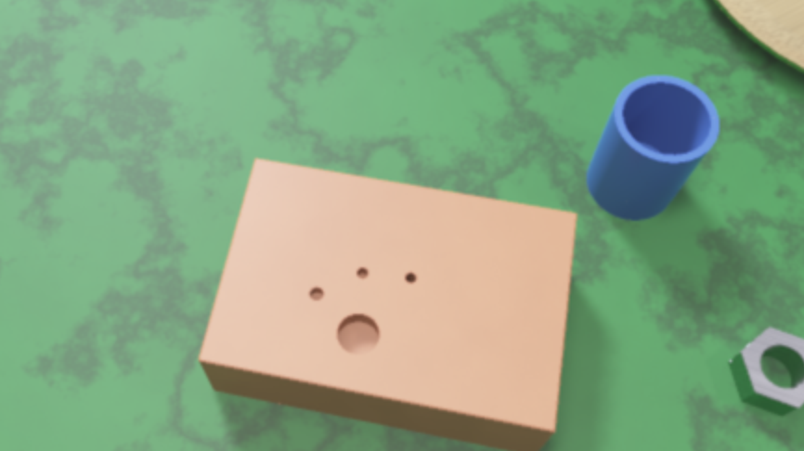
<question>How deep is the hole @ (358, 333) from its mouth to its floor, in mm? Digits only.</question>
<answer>9</answer>
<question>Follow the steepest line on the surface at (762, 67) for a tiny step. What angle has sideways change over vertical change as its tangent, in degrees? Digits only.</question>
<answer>90</answer>
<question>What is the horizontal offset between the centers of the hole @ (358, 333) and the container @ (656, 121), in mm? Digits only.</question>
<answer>136</answer>
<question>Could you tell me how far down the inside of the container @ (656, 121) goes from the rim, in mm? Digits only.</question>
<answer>41</answer>
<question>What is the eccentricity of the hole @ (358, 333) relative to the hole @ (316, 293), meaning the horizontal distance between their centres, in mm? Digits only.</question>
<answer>20</answer>
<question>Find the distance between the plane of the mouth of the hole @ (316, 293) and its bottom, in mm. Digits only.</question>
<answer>5</answer>
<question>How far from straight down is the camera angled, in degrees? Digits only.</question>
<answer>26</answer>
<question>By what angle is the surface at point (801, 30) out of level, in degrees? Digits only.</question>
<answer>3</answer>
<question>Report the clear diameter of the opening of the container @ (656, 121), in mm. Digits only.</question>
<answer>31</answer>
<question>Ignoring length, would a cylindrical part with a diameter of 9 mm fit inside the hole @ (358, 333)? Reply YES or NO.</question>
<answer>YES.</answer>
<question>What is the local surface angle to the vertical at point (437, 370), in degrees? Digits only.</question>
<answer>90</answer>
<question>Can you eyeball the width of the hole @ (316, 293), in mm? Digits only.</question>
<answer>5</answer>
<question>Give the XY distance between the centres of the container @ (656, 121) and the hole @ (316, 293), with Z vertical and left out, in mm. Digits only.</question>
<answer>141</answer>
